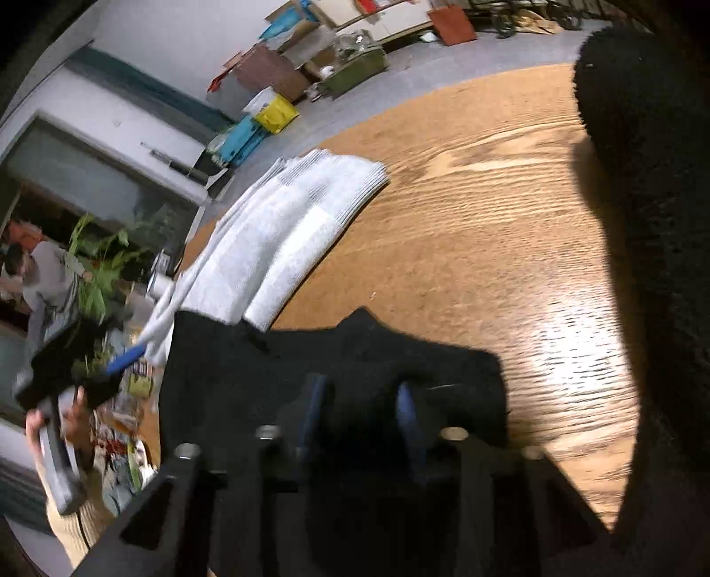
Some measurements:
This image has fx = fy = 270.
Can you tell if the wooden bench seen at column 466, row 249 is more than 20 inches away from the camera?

No

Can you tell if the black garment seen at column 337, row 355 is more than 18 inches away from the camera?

No

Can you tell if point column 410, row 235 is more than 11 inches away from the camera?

No

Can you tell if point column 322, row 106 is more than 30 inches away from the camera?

Yes

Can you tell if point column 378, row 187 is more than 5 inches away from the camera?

Yes

